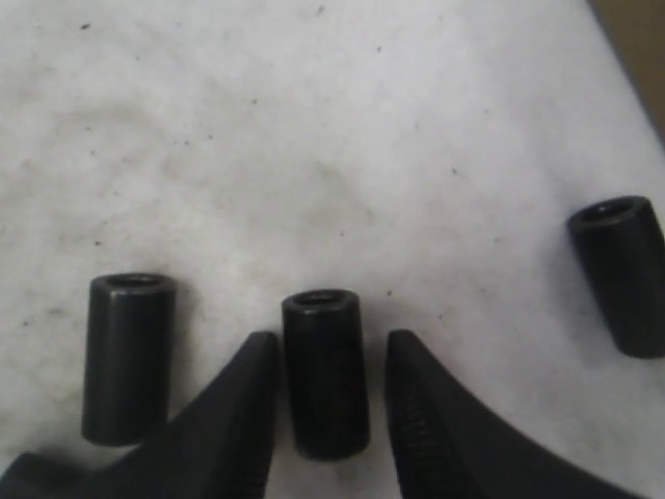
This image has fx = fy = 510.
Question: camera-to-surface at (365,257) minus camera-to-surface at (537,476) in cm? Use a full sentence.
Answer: The extra depth of the surface at (365,257) over the surface at (537,476) is 5.9 centimetres.

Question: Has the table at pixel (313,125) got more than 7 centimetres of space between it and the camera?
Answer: Yes

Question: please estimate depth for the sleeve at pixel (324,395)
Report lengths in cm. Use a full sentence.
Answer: The depth of the sleeve at pixel (324,395) is 10.5 centimetres.

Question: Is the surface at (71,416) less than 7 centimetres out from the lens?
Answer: No

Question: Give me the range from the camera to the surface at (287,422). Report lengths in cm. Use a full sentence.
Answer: The z-distance from the camera to the surface at (287,422) is 12.6 centimetres.

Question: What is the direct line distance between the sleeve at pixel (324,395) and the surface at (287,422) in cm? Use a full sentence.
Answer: The vector from the sleeve at pixel (324,395) to the surface at (287,422) has a length of 2.7 centimetres.

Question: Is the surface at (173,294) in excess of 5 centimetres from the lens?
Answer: Yes

